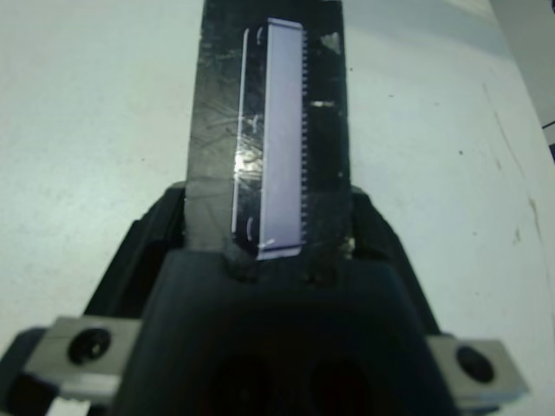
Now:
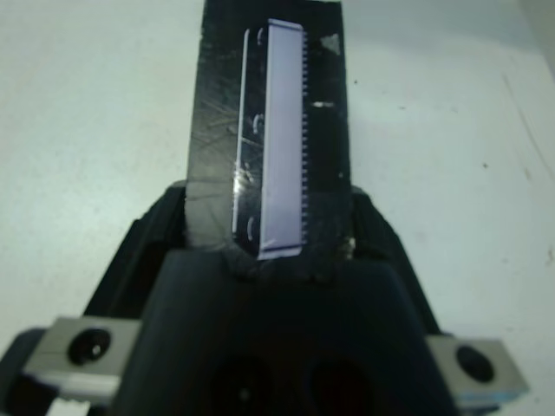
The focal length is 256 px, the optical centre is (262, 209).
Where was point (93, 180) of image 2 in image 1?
[121, 110]
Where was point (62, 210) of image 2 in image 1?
[93, 128]
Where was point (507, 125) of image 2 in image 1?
[482, 122]
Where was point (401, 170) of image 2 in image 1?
[383, 142]
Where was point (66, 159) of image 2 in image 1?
[100, 91]
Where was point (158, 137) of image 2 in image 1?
[178, 86]
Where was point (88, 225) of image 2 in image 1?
[112, 143]
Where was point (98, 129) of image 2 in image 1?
[129, 72]
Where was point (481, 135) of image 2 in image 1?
[457, 126]
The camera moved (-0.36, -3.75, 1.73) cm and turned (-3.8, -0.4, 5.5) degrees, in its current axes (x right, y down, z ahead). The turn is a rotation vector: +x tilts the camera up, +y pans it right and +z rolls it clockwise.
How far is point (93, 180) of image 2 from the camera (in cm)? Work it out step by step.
Match in image 1: (121, 110)
Lens distortion: small
With the camera's turn undone = (121, 110) rotated by (3.8, 0.4, -5.5) degrees = (110, 105)
Disparity in y = 105 - 180 = -75 px
Pixels from centre = 105 - 209 = -104 px
Depth = (focal length · move down - pixels from centre · move ahead) / disparity = (256 · (-3.75) - (-104) · 1.73) / (-75) = (-960 - (-179.92)) / (-75) = -780.08 / (-75) = 10.4 cm
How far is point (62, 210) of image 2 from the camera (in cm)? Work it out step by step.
Match in image 1: (93, 128)
Lens distortion: small
With the camera's turn undone = (93, 128) rotated by (3.8, 0.4, -5.5) degrees = (84, 126)
Disparity in y = 126 - 210 = -84 px
Pixels from centre = 126 - 209 = -83 px
Depth = (focal length · move down - pixels from centre · move ahead) / disparity = (256 · (-3.75) - (-83) · 1.73) / (-84) = (-960 - (-143.59)) / (-84) = -816.41 / (-84) = 9.7 cm
